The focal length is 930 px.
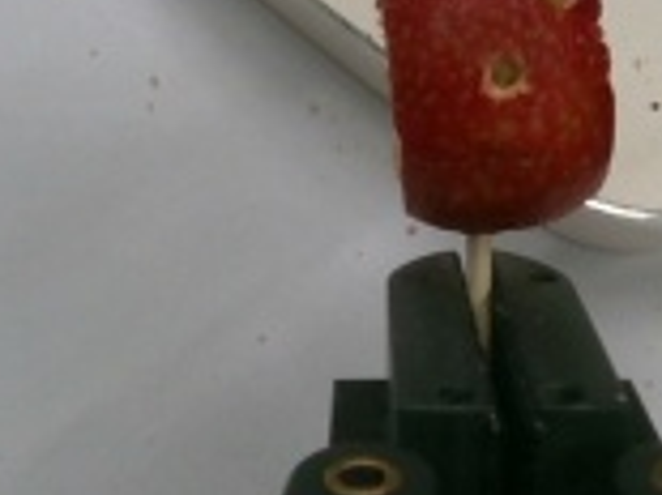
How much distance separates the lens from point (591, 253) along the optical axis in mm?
161

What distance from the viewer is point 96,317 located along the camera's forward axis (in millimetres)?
149

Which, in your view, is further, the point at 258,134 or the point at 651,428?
the point at 258,134

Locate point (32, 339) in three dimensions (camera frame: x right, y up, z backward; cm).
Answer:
(-4.7, -1.5, -14.7)

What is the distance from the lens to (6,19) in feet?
0.613

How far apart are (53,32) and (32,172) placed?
35mm

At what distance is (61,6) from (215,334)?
0.272ft

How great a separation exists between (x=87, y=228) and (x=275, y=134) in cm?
3.8

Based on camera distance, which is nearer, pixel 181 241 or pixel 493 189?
pixel 493 189

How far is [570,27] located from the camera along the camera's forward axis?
0.080m

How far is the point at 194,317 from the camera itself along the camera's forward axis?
0.492ft

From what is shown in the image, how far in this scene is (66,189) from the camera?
0.537 ft

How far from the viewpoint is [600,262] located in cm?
16.0

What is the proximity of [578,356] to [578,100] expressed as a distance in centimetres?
2.2

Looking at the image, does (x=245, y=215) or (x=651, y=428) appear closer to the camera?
(x=651, y=428)

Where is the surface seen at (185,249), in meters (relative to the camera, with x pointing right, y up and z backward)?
(-0.024, -0.001, -0.157)

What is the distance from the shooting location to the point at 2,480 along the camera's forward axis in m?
0.133
